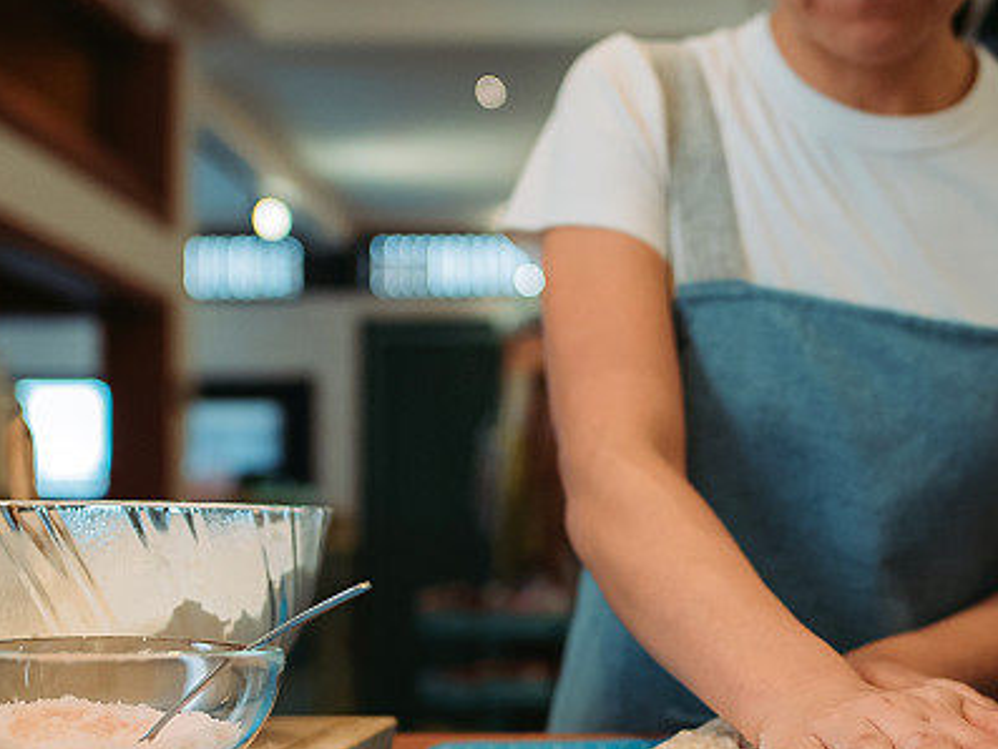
| the apron bib near column 843, row 428 or the small glass bowl near column 104, row 712 in front | small glass bowl |
| est. distance the metal spoon near column 255, row 644 to the small glass bowl near column 104, row 712 (cm) | 9.6 |
| the metal spoon near column 255, row 644 z distance from camera (cm) | 76.2 |
| the clear glass bowl near column 79, row 566 depth (cm) | 81.7 |
